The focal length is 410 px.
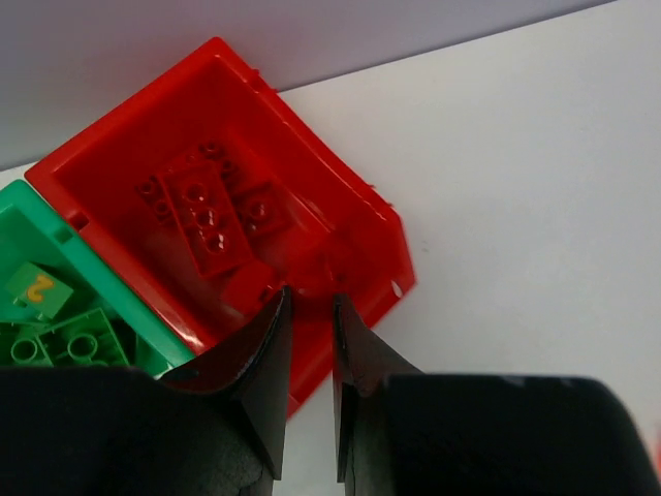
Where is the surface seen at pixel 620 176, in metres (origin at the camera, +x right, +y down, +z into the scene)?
(0.242, -0.062, 0.332)

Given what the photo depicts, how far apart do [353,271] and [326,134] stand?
113mm

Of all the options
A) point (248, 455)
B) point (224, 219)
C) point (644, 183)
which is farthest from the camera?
point (644, 183)

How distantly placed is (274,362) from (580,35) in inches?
16.13

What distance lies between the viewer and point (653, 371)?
30.8cm

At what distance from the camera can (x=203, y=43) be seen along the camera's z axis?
0.208 meters

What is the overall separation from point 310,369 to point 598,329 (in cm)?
23.2

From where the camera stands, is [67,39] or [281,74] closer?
[67,39]

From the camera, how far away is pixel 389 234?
0.219 meters

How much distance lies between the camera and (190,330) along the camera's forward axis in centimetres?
18.6

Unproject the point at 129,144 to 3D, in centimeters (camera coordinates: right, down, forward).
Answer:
(-10.5, -5.6, 21.0)

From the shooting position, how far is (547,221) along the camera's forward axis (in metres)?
0.315

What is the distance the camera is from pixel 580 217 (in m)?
0.320

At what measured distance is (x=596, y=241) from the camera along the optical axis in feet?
1.045

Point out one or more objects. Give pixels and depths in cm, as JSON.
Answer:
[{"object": "green container", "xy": [21, 207], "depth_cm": 18.3}, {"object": "red container", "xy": [341, 227], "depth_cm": 25.2}]

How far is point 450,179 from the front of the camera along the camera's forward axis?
30.8cm

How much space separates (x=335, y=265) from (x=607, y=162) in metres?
0.259

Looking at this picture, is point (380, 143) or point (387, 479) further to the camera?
point (380, 143)
